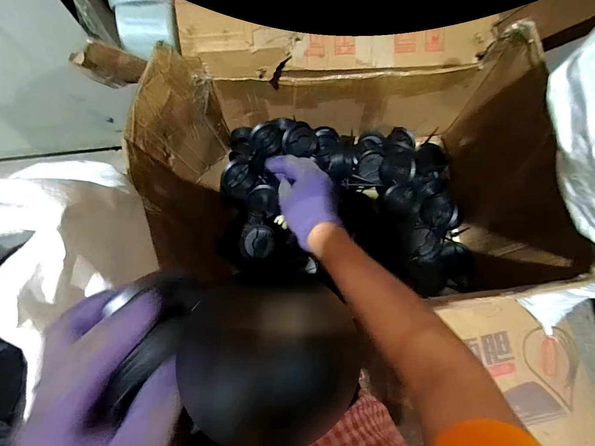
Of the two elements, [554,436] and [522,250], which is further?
[554,436]

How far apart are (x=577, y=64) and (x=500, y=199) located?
0.38 metres

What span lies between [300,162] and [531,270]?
625 millimetres

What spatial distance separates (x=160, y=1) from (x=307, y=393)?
2.608ft

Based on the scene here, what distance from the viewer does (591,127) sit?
0.932 feet

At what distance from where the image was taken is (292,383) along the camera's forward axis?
2.409 feet

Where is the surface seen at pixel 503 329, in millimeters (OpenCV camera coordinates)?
(472, 245, 709)

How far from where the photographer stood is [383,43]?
22.87 inches

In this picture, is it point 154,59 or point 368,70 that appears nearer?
point 154,59

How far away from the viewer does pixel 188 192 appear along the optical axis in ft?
2.28

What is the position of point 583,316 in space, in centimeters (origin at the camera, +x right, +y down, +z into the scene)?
(66.4, 21.6, 70.9)

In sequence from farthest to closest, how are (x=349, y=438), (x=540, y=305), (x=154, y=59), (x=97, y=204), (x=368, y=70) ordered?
(x=540, y=305) > (x=368, y=70) > (x=154, y=59) > (x=349, y=438) > (x=97, y=204)

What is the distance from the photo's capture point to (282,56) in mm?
572

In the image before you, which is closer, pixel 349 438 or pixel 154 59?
pixel 349 438

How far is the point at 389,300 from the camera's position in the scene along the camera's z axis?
1.038 ft

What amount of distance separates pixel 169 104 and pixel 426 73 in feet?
1.53

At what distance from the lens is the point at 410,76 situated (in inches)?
24.24

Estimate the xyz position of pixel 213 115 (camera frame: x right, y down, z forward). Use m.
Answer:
(-0.173, -0.221, 0.688)

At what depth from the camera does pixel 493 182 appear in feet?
2.16

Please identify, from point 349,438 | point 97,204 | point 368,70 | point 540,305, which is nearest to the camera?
point 97,204

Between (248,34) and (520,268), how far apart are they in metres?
0.75

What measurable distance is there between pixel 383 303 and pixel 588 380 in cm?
72.0

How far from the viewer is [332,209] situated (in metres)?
0.39
